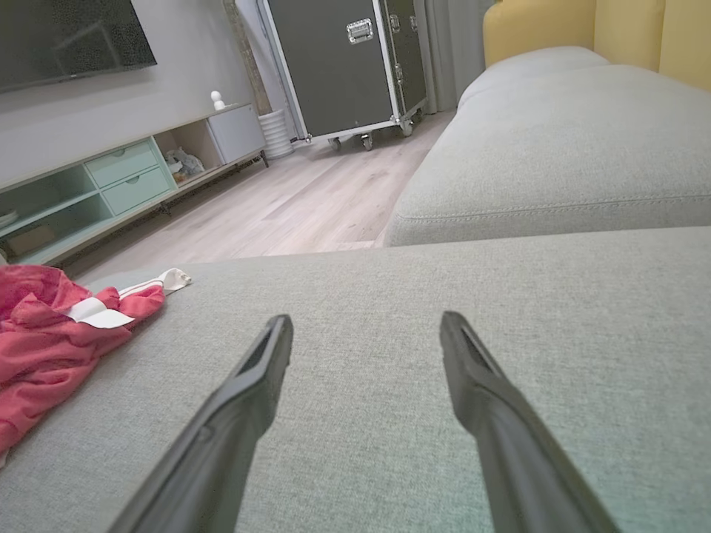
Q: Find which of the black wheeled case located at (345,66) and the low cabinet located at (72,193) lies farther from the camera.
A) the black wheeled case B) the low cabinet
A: A
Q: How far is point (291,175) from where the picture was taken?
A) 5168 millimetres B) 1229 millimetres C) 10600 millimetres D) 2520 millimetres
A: D
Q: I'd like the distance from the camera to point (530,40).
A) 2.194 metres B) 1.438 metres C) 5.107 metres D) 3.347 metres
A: A
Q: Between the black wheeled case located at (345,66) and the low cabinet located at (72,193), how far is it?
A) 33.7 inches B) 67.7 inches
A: B
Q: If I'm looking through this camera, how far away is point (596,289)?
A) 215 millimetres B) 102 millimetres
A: A
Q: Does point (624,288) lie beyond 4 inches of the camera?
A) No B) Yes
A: B
